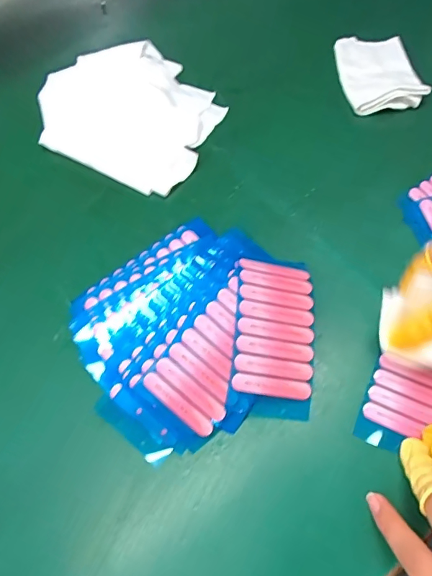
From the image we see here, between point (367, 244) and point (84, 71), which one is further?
point (84, 71)

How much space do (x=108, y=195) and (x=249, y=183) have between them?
0.385ft

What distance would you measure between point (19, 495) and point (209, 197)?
0.25 metres

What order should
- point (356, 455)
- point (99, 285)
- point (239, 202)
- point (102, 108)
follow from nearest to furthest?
point (356, 455), point (99, 285), point (239, 202), point (102, 108)

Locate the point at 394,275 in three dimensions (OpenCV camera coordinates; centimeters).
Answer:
(12.9, -0.9, 32.0)

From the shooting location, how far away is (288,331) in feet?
0.94

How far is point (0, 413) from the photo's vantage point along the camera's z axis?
11.36 inches

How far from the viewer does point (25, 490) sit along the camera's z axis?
0.880ft

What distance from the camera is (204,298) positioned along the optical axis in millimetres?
287

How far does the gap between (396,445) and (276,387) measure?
80 millimetres

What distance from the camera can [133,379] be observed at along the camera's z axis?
0.28m

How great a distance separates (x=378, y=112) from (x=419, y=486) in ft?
1.00

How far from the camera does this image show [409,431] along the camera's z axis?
0.885ft

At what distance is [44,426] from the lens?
0.936ft

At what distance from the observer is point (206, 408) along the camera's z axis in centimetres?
26.9

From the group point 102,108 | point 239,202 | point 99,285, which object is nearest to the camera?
point 99,285

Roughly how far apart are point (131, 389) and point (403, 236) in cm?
22.7

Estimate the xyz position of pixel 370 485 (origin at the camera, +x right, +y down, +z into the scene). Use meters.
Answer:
(0.091, 0.116, 0.261)

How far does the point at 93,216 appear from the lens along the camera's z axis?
35.4 cm

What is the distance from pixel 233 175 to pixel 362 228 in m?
0.12

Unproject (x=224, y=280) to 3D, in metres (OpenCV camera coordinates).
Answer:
(0.006, -0.005, 0.293)

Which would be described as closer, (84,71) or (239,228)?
(239,228)

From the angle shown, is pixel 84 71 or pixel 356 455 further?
pixel 84 71
